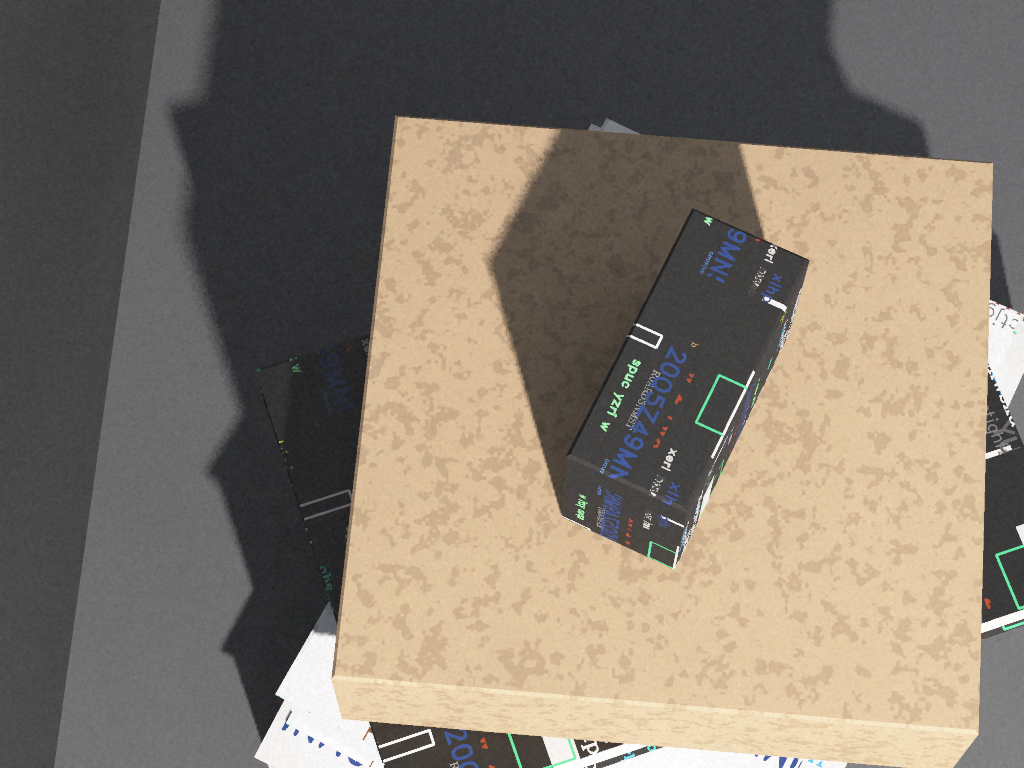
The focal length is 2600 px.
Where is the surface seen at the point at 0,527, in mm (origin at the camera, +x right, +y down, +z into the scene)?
(-125, 35, 638)

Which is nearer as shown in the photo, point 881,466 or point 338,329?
point 881,466

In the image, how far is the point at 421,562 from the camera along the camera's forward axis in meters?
0.612

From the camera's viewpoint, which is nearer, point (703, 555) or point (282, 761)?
point (703, 555)

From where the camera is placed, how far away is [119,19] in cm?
74.5

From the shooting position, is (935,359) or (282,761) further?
(282,761)

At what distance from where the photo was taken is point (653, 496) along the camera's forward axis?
570 millimetres

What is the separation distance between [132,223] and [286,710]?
17.0cm

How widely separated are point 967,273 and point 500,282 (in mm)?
114

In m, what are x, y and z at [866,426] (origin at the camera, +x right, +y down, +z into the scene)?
(0.085, 0.010, 0.624)

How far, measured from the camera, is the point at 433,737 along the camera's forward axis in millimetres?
641

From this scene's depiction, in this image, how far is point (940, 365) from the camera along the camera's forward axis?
62.9 cm

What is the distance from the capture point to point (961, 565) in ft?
2.007

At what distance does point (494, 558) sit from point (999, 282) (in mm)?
235

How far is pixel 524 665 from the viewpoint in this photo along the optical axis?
604 millimetres

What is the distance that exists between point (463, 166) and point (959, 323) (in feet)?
0.420

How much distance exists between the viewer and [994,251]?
0.783 m
